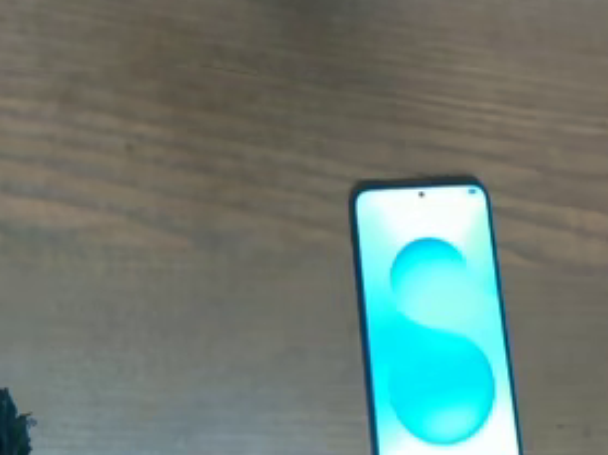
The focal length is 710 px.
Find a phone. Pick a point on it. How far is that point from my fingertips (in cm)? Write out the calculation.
Where the fingertips would meet: pixel (325, 432), depth ≈ 9.5 cm
Phone: pixel (441, 386), depth ≈ 34.9 cm
Ahead = object depth - fingertip depth = 34.9 - 9.5 = 25.4 cm
Right of the fingertips ≈ 5.4 cm
Down from the fingertips ≈ 6.7 cm
Straight-line distance = √(ahead² + right² + down²) = √(25.4² + 5.4² + 6.7²) = 26.8 cm
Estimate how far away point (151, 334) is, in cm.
33.2
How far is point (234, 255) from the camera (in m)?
0.348
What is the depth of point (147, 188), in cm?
34.6
